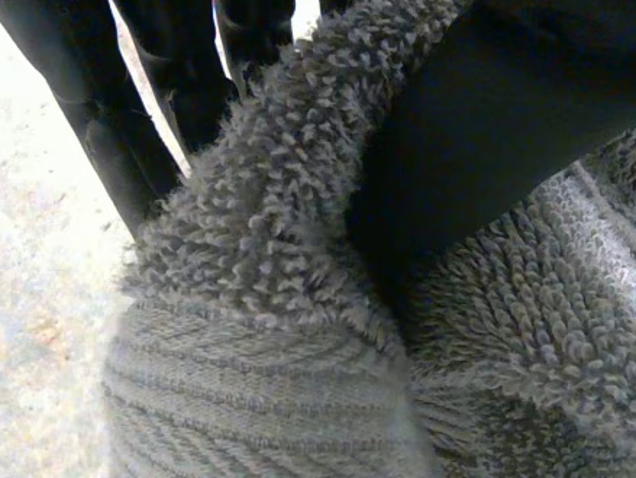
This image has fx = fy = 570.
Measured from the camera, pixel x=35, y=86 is 688 millimetres away.
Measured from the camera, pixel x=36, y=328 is 650 millimetres away.
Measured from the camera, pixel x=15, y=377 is 636 millimetres away.
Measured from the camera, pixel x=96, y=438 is 653 millimetres away.
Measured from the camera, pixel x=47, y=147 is 682 millimetres away.
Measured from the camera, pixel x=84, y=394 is 653 millimetres away.
